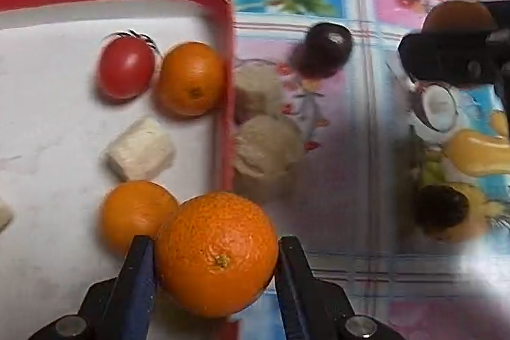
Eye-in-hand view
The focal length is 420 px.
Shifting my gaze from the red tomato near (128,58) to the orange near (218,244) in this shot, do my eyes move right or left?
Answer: right
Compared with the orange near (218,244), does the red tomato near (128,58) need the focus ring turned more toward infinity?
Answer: yes
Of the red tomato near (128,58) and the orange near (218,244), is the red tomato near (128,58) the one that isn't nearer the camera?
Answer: yes
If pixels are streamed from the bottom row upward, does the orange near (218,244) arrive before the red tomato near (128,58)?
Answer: yes
